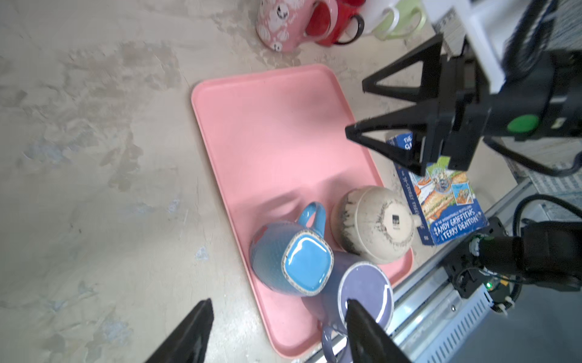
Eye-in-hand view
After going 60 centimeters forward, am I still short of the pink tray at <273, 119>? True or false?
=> false
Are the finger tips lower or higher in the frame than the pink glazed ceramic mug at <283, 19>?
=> lower
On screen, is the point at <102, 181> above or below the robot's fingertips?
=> above
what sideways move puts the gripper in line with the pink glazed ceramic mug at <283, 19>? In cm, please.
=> right by 1.3 centimeters
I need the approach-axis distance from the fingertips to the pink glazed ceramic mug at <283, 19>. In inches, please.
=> 12.7 inches
